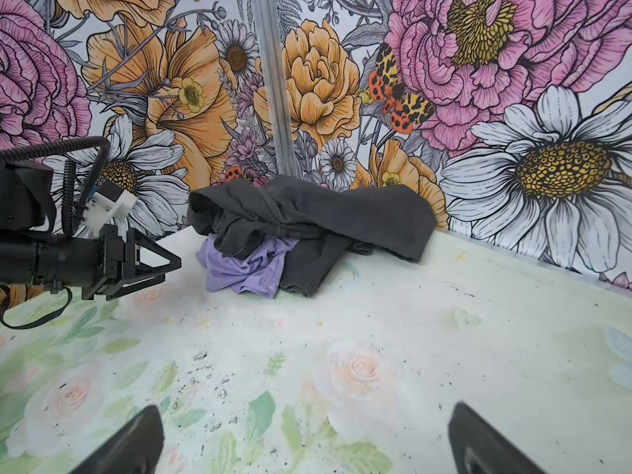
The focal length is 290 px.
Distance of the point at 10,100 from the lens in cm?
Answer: 47.6 centimeters.
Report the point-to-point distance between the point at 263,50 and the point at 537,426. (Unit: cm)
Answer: 84.2 centimeters.
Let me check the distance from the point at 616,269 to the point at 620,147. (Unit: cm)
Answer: 16.3 centimeters.
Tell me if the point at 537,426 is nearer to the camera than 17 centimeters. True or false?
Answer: False.
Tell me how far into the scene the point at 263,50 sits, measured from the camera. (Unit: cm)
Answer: 74.9 centimeters.
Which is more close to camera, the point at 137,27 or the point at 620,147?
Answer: The point at 620,147.
